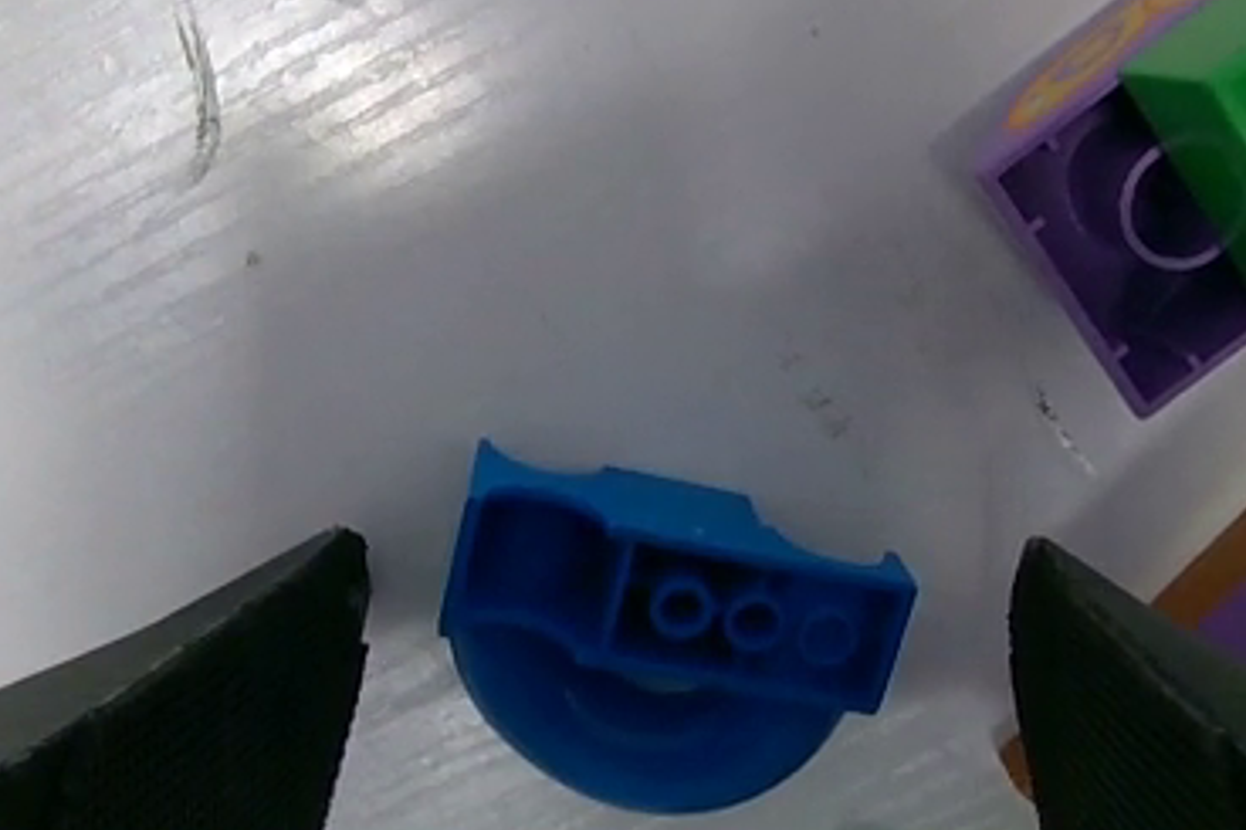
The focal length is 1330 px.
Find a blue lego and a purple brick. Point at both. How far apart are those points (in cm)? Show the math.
Blue lego: at (651, 645), depth ≈ 14.0 cm
Purple brick: at (1071, 171), depth ≈ 12.8 cm
Difference across the image ≈ 6.3 cm
Depth difference = 14.0 − 12.8 = 1.2 cm
Straight-line distance = √(difference across the image² + depth difference²) = √(6.3² + 1.2²) = 6.4 cm
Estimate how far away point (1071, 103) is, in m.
0.12
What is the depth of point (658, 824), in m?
0.17
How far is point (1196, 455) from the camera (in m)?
0.16
